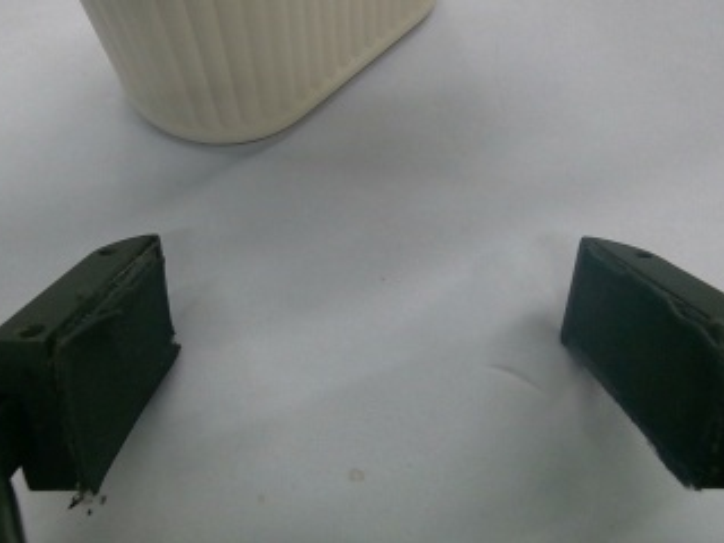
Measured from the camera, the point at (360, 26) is 11.7 cm away.
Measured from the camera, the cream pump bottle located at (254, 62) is 9.9 cm away.
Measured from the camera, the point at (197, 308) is 10.3 cm away.
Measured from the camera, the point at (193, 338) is 10.0 cm away.
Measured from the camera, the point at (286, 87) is 11.0 cm away.
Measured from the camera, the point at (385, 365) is 10.0 cm away.
